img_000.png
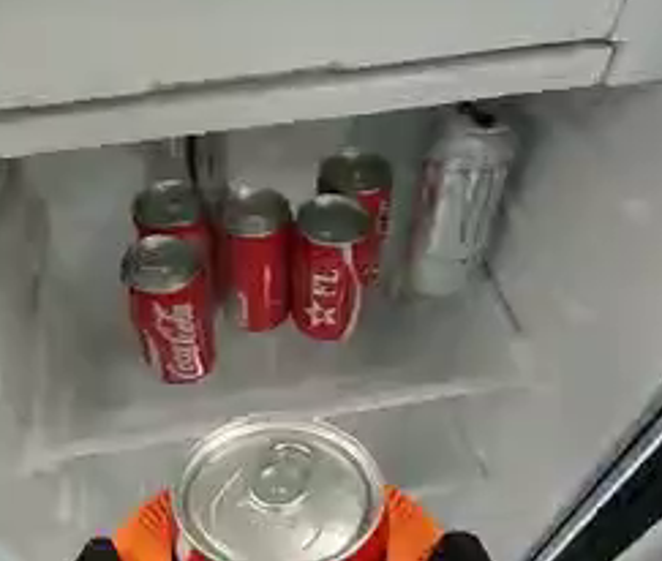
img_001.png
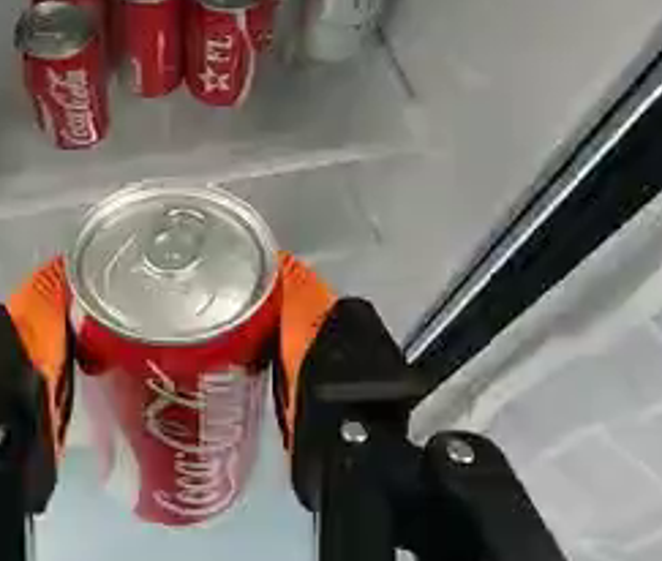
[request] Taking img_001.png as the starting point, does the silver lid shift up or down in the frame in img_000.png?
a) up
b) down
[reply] b
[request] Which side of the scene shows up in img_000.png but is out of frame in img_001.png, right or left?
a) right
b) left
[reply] b
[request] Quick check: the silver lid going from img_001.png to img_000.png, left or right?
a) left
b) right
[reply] b
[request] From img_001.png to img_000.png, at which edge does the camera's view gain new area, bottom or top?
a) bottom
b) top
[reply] b
